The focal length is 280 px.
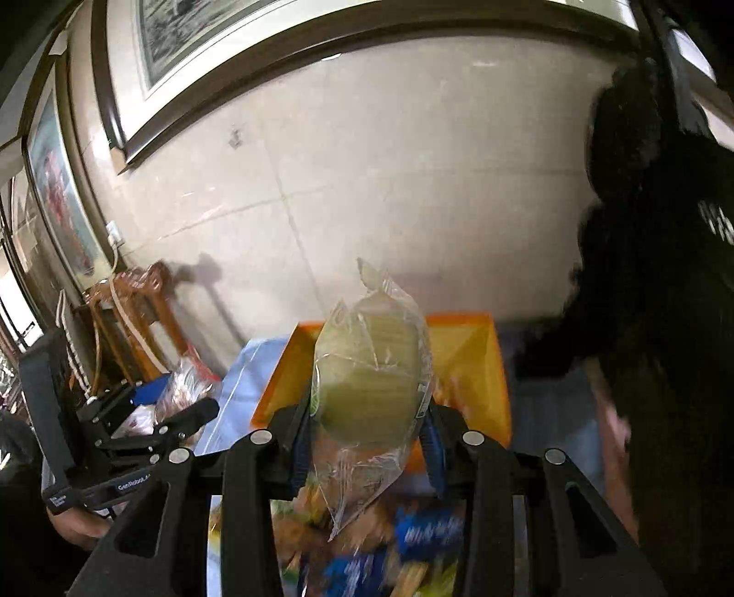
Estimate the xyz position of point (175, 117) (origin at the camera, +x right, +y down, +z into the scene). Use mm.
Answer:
(-343, -345, 320)

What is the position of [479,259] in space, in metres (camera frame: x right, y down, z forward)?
(0.178, -0.085, 0.425)

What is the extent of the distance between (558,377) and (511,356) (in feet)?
0.333

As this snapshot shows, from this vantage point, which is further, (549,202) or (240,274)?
(240,274)

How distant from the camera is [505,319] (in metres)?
0.483

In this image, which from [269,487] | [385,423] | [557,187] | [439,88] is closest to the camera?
[269,487]

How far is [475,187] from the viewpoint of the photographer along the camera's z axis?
35.4 centimetres

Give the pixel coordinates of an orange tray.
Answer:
(486, 368)

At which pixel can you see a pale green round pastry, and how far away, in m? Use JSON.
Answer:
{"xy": [372, 381], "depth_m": 0.100}

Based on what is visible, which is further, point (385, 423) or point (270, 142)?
point (270, 142)

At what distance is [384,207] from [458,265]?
5.96 inches

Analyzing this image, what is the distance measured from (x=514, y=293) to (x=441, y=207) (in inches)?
7.83

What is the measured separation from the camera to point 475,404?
16.54 inches

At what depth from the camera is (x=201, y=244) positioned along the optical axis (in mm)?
540

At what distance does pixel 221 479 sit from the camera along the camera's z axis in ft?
0.203

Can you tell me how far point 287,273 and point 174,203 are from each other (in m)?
0.321

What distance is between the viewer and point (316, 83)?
0.299 m

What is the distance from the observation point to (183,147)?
39.0cm

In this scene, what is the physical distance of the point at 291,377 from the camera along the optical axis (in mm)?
451
